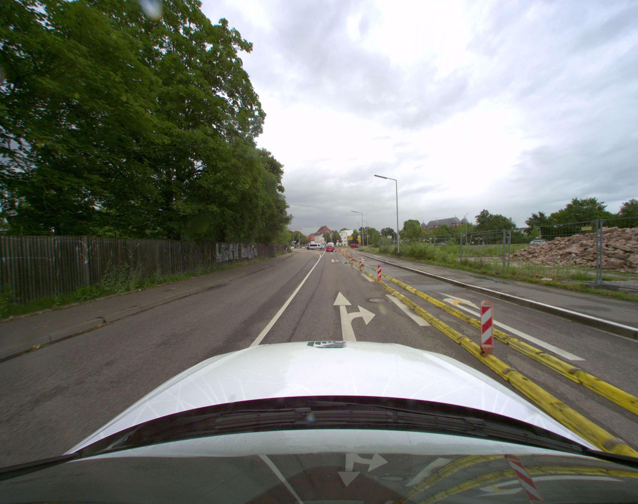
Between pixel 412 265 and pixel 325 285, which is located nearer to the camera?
pixel 325 285

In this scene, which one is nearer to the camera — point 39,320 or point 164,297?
point 39,320

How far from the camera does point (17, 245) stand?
606cm

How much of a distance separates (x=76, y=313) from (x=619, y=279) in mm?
15367

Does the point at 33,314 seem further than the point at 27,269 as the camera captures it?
No

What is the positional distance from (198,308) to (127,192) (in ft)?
18.9

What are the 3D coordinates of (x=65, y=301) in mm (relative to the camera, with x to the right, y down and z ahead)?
(-6914, 1355, 6399)

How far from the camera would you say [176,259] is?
12.3m

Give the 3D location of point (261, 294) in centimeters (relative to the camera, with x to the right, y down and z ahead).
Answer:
(-194, 136, 750)

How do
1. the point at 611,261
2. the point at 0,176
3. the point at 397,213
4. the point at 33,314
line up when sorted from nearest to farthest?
the point at 33,314, the point at 0,176, the point at 611,261, the point at 397,213

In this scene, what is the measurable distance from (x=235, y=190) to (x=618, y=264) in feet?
59.3

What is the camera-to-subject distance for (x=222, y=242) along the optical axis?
57.4ft

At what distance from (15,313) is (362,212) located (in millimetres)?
49998

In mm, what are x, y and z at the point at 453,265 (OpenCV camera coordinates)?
(7501, 836, 13765)

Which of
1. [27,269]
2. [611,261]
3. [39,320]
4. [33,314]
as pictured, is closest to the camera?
[39,320]

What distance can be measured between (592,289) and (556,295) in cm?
161

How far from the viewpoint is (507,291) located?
22.3 ft

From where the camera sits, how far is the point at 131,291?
808 centimetres

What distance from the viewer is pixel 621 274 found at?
8346 millimetres

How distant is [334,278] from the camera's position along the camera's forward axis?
10.6 metres

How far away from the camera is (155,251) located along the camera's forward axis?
426 inches

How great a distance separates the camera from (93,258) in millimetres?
8000

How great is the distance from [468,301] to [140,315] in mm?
8086
